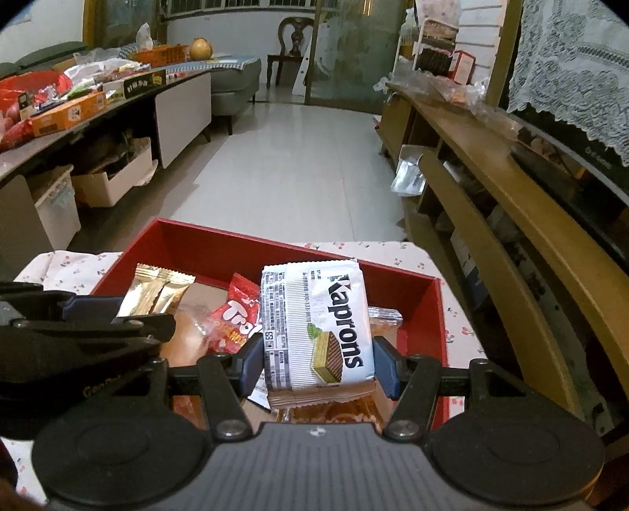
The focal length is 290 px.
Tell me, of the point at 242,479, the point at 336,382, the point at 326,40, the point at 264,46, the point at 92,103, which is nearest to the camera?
the point at 242,479

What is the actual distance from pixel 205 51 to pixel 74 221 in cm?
137.7

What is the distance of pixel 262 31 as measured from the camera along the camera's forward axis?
2551 mm

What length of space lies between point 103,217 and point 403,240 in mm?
882

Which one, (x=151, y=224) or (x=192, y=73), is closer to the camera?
(x=151, y=224)

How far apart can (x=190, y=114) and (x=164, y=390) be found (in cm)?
125.0

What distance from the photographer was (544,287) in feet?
1.007

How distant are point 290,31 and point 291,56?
0.418 m

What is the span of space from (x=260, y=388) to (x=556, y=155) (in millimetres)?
887

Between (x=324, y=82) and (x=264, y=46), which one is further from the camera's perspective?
(x=264, y=46)

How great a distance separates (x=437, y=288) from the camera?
24.0cm

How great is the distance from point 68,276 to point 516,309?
1.870 ft

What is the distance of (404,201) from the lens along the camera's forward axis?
0.824 metres

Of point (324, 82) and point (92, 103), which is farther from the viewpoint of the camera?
point (324, 82)

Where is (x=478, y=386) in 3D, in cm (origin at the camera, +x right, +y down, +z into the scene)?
(4.5, 3.2, 6.8)

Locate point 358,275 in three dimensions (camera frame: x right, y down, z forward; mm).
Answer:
(21, 1, 149)

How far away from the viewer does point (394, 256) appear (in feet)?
1.236

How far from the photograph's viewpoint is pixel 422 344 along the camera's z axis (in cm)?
23.9

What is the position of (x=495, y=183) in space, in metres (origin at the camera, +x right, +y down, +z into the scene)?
(0.251, -0.126, 0.343)

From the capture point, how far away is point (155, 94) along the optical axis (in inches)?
26.47

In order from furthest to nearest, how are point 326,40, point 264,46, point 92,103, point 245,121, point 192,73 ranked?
1. point 264,46
2. point 326,40
3. point 245,121
4. point 192,73
5. point 92,103

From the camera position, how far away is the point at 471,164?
0.404 m

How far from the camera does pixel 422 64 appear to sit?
1.076 m
